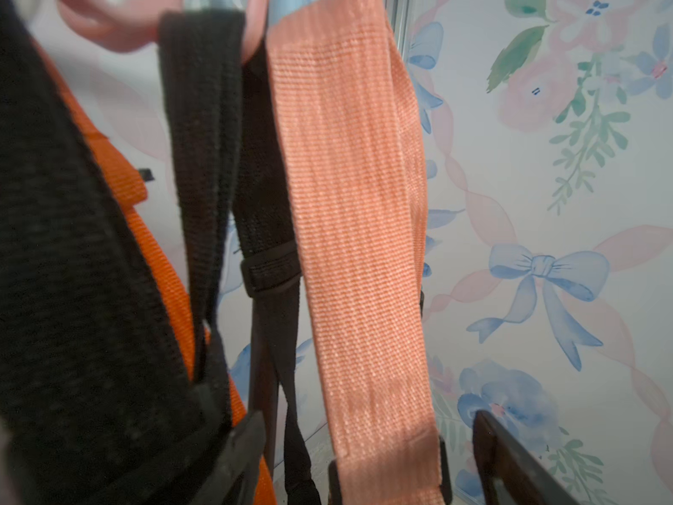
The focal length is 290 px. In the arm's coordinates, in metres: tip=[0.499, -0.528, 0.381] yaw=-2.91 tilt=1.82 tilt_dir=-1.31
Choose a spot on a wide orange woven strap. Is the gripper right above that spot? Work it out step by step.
Wide orange woven strap: at (345, 107)
Going straight down, the gripper lands at: (369, 421)
Gap right in the picture ~ -0.018 m
Gap up in the picture ~ 0.018 m
Picture right, in the arm's axes = (cos(yaw), sin(yaw)) = (cos(-2.91), sin(-2.91)) = (-0.973, -0.230)
Picture up, in the arm's axes = (-sin(yaw), cos(yaw)) = (0.230, -0.973)
Move = gap right * picture right + gap up * picture up = -0.018 * (-0.973, -0.230) + 0.018 * (0.230, -0.973) = (0.022, -0.013) m
Goal = tip + move = (0.499, -0.528) + (0.022, -0.013) = (0.521, -0.541) m
Length of the move = sqrt(0.022**2 + (-0.013)**2) = 0.026 m
Lined up (within 0.02 m)? 0.026 >= 0.02, so no
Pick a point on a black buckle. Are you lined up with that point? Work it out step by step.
Black buckle: at (266, 255)
Going straight down, the gripper lands at: (369, 421)
Gap right in the picture ~ -0.049 m
Gap up in the picture ~ 0.036 m
Picture right, in the arm's axes = (cos(yaw), sin(yaw)) = (cos(-2.91), sin(-2.91)) = (-0.973, -0.230)
Picture up, in the arm's axes = (-sin(yaw), cos(yaw)) = (0.230, -0.973)
Move = gap right * picture right + gap up * picture up = -0.049 * (-0.973, -0.230) + 0.036 * (0.230, -0.973) = (0.056, -0.024) m
Goal = tip + move = (0.499, -0.528) + (0.056, -0.024) = (0.555, -0.552) m
Length of the move = sqrt(0.056**2 + (-0.024)**2) = 0.061 m
Lined up (within 0.02 m)? 0.061 >= 0.02, so no
